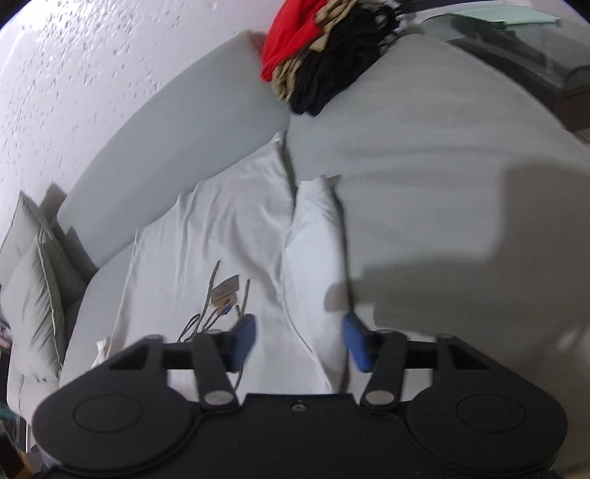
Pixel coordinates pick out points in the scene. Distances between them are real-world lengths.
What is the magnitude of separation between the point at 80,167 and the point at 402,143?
1.017m

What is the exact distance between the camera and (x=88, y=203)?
0.666 meters

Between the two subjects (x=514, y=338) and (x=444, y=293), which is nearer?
(x=514, y=338)

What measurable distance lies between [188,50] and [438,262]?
28.78 inches

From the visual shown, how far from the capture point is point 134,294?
0.486 m

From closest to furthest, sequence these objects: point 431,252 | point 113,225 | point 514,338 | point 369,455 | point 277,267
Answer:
point 369,455 < point 514,338 < point 431,252 < point 277,267 < point 113,225

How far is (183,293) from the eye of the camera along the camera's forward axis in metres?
0.387

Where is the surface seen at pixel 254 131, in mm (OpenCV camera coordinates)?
(-95, -261, 524)

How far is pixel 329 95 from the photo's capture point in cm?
34.2

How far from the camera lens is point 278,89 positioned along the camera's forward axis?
16.08 inches

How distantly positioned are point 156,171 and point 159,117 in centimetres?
13.6

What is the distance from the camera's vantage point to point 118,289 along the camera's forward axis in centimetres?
56.0

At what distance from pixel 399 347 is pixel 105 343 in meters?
0.583

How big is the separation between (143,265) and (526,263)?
0.626 m

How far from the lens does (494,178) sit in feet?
0.509

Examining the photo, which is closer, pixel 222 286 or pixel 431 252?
pixel 431 252

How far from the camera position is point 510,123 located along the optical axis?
16.1cm

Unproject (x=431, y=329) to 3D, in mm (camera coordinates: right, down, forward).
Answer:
(82, 45, 153)

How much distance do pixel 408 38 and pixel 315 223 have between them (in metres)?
0.348

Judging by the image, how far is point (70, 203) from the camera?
26.75 inches

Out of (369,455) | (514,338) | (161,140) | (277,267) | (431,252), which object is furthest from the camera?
(161,140)

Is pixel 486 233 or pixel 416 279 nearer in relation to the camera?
pixel 486 233

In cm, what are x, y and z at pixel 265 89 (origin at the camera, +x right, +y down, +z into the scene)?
(-7.0, -33.8, 47.9)
